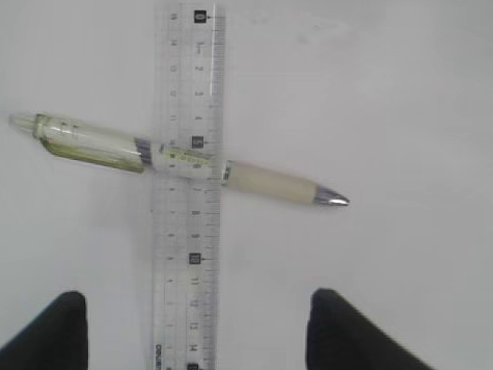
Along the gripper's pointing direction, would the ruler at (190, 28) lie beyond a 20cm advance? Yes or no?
No.
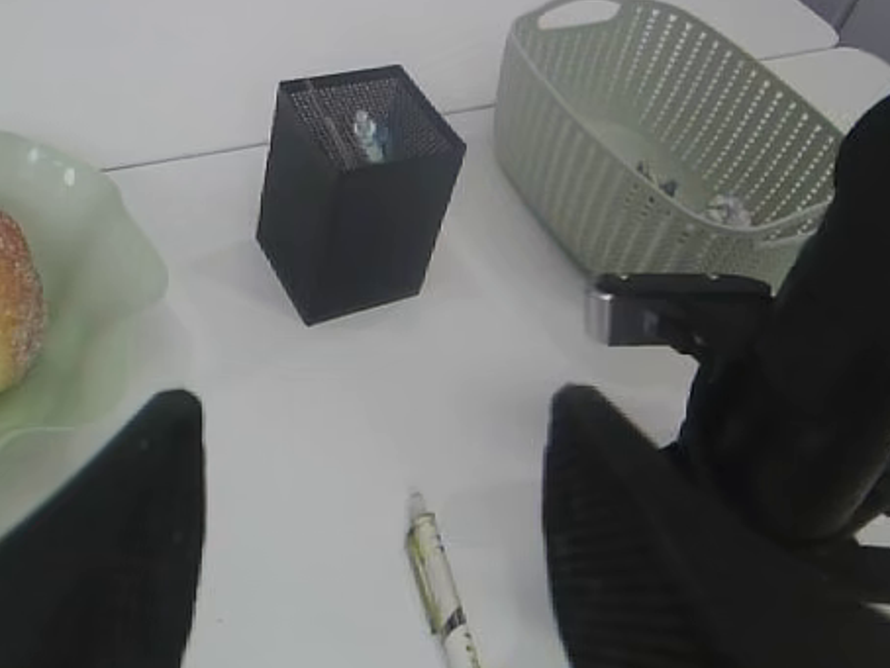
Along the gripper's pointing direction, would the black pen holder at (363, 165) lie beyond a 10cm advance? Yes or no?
Yes.
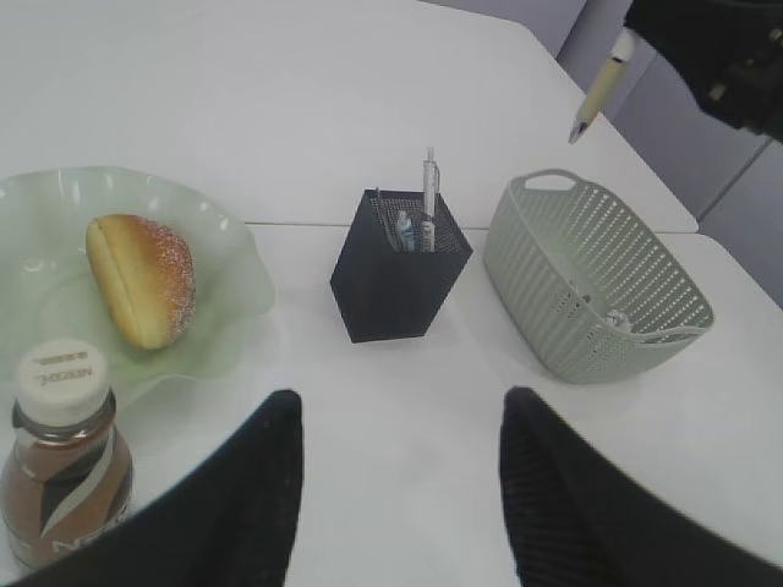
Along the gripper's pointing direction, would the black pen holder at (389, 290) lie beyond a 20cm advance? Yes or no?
Yes.
